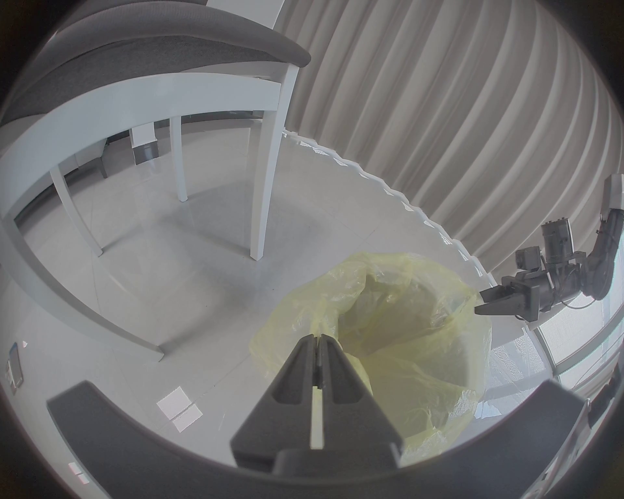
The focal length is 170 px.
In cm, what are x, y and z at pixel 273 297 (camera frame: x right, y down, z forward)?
(-9.5, 11.7, 39.5)

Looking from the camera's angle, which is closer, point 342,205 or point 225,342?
point 225,342

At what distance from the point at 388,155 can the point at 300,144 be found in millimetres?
720

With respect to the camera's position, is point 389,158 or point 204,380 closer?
point 204,380

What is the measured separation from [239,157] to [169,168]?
14.93 inches

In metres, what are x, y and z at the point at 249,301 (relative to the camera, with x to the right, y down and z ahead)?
(-0.148, 0.122, 0.368)

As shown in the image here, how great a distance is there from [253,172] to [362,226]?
577mm

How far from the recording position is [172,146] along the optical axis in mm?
352

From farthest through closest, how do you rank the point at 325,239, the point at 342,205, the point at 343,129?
the point at 343,129 > the point at 342,205 > the point at 325,239

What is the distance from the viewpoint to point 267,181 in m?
0.285

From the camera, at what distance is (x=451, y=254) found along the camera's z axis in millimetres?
870

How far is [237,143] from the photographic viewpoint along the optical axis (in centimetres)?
95.7

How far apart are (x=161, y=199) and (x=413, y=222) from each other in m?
1.278

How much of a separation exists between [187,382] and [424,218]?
4.636ft

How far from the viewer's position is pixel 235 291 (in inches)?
14.71

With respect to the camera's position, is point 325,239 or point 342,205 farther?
point 342,205

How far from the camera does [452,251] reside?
0.895 m

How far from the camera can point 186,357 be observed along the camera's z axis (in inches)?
9.69

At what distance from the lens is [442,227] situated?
1051mm

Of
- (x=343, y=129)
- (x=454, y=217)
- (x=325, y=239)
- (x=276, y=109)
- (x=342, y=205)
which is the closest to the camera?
(x=276, y=109)

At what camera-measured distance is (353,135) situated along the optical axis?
1.087 m

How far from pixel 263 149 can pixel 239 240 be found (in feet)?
0.975

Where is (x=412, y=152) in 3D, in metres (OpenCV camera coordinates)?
(0.663, -0.647, 0.925)
